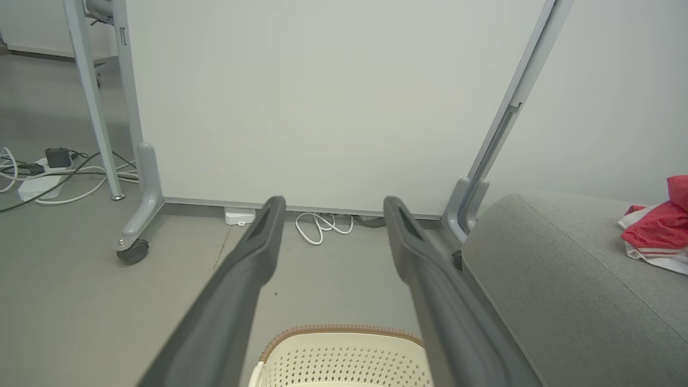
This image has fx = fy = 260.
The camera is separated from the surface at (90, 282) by 56.5 centimeters.
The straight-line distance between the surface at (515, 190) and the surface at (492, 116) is 32.2 centimeters.
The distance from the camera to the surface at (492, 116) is 77.3 centimeters.
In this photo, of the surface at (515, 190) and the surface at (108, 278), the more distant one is the surface at (515, 190).
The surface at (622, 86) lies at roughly 76.5 centimeters from the camera.
